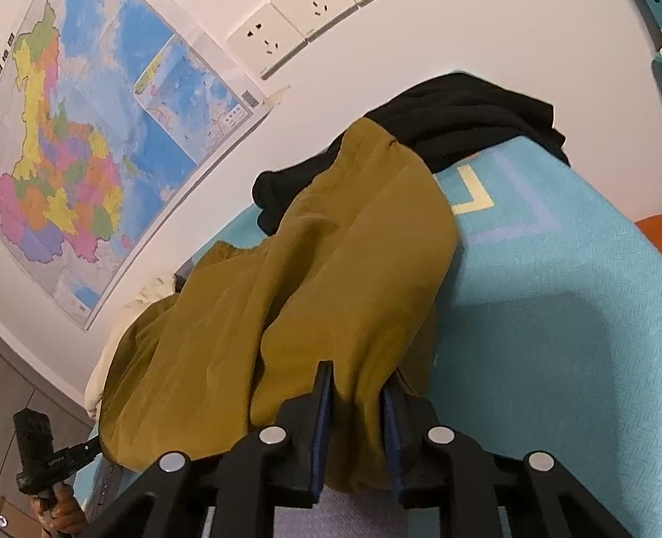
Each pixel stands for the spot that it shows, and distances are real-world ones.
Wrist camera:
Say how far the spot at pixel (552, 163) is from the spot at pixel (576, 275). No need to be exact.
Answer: Roughly 0.10 metres.
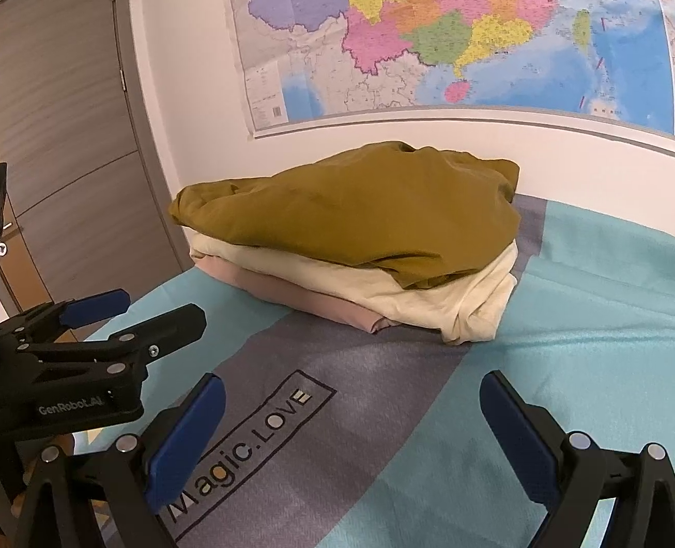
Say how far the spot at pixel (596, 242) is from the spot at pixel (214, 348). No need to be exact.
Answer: Roughly 0.41 metres.
